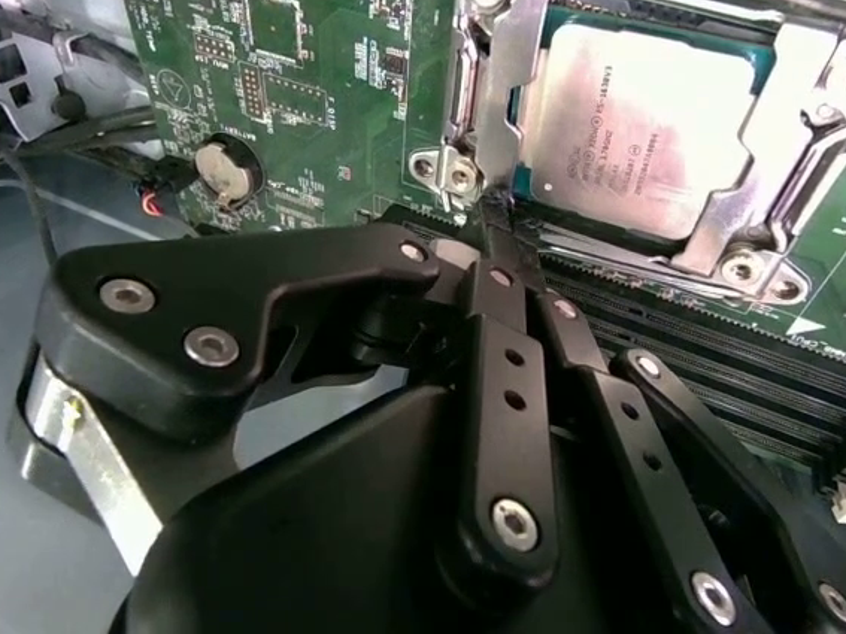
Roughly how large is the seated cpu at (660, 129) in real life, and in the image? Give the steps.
Real size ≈ 4.6 cm
Edges: (522, 96), (744, 150)
Size in pixels = √((744 - 522)² + (150 - 96)²) = 228 px
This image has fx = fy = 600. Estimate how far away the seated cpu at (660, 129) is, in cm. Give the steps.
Depth = focal length × real size / size in pixels = 600 × 4.6 / 228 = 12.1 cm
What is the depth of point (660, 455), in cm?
8.6
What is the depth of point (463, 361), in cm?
9.1
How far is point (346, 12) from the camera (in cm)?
14.0
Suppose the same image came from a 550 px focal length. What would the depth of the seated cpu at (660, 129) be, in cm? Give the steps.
Depth = focal length × real size / size in pixels = 550 × 4.6 / 228 = 11.1 cm
